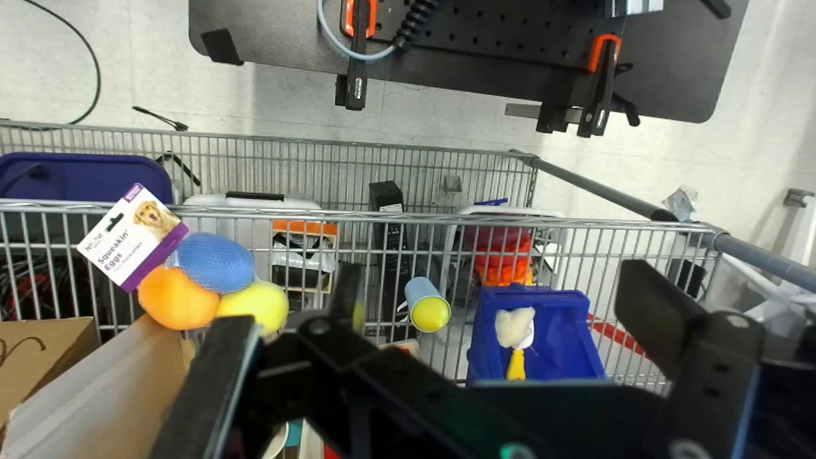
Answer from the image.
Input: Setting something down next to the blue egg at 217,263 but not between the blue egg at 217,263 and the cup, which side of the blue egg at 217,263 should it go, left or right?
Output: left
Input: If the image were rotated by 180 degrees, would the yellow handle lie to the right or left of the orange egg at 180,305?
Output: left
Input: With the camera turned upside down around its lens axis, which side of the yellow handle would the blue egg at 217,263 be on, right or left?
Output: right
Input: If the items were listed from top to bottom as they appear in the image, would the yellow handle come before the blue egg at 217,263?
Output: no
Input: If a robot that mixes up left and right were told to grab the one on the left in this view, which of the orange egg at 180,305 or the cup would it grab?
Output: the cup
